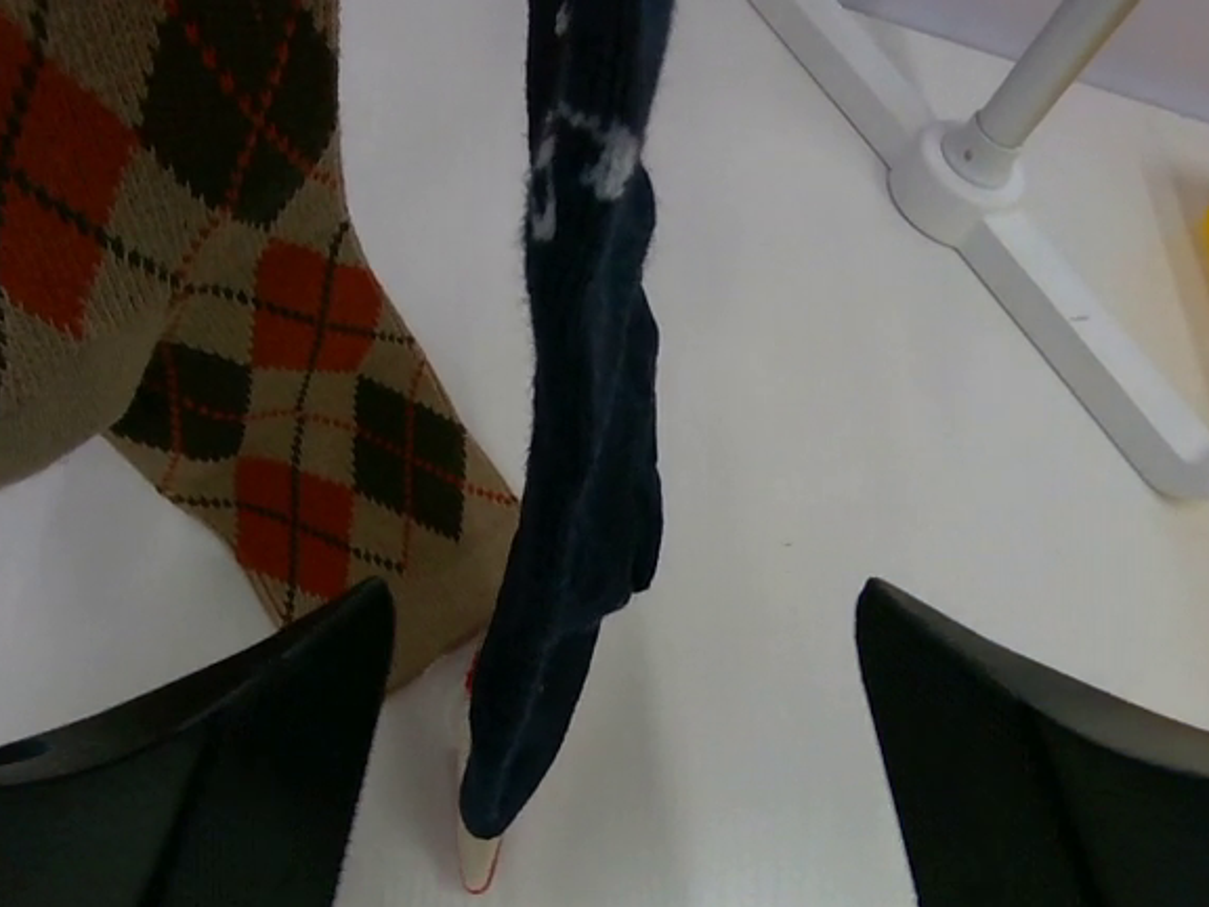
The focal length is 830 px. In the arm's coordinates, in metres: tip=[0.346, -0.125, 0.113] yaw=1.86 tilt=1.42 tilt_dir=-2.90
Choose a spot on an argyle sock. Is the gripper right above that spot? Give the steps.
Argyle sock: at (175, 292)
Where the gripper would land: (526, 744)
Gap right in the picture ≈ -0.085 m
Gap up in the picture ≈ 0.045 m
Picture right, in the arm's axes = (cos(yaw), sin(yaw)) = (cos(1.86), sin(1.86)) = (-0.285, 0.958)
Picture up, in the arm's axes = (-sin(yaw), cos(yaw)) = (-0.958, -0.285)
Move = gap right * picture right + gap up * picture up = -0.085 * (-0.285, 0.958) + 0.045 * (-0.958, -0.285) = (-0.019, -0.094) m
Goal = tip + move = (0.346, -0.125) + (-0.019, -0.094) = (0.327, -0.219) m
Length of the move = sqrt((-0.019)^2 + (-0.094)^2) = 0.096 m
Lined up (within 0.02 m)? 0.096 >= 0.02, so no
